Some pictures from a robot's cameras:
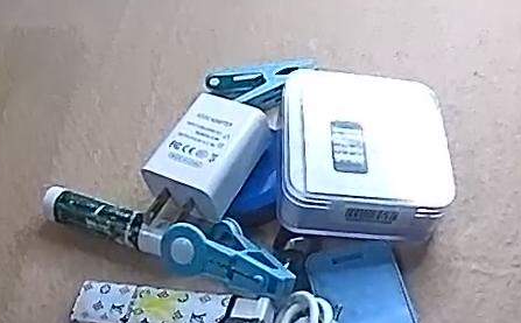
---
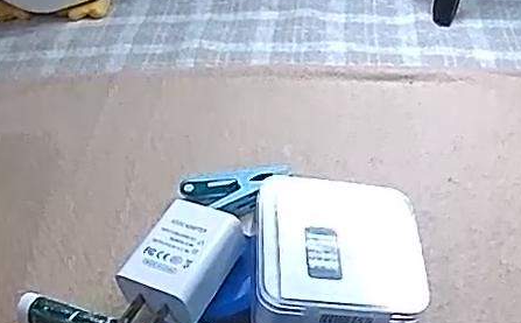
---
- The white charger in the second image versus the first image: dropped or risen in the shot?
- dropped
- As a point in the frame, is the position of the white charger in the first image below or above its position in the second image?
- above
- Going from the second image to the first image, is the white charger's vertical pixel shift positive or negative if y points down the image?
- negative
